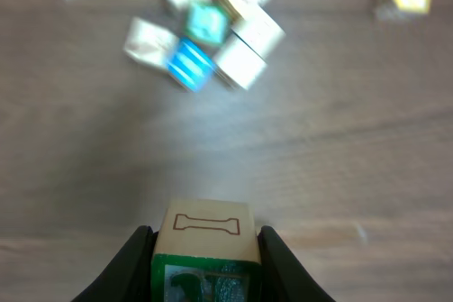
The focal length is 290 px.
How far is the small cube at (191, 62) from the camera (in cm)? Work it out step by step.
Real size ≈ 3.1 cm
Edges: (178, 80), (201, 51)
Size in pixels = √((201 − 178)² + (80 − 51)²) = 37 px
Distance from the camera = focal length × real size ÷ size in pixels = 290 × 3.1 ÷ 37 = 24.3 cm
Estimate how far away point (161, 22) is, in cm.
27.0
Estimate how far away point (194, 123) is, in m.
0.282
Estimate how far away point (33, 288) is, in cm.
28.3
